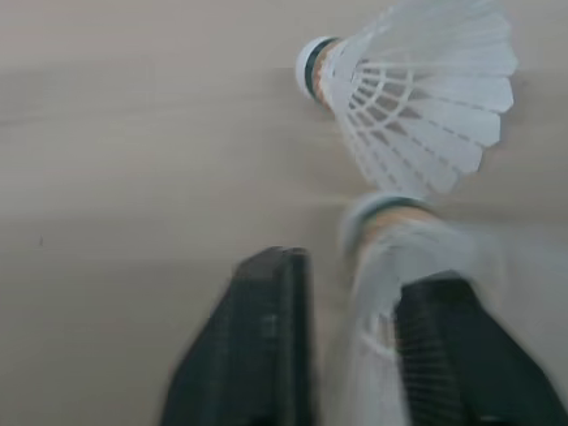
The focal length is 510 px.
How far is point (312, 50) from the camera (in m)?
0.199
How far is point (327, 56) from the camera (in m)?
0.189
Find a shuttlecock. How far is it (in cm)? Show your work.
Position in the image: (416, 89)
Opposite edges: (343, 132), (514, 56)
Apparent span = √((514 − 343)² + (132 − 56)²) = 187 px
Real span ≈ 6.2 cm
Distance from the camera = focal length × real span / apparent span = 510 × 6.2 / 187 = 16.9 cm
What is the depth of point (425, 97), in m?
0.173
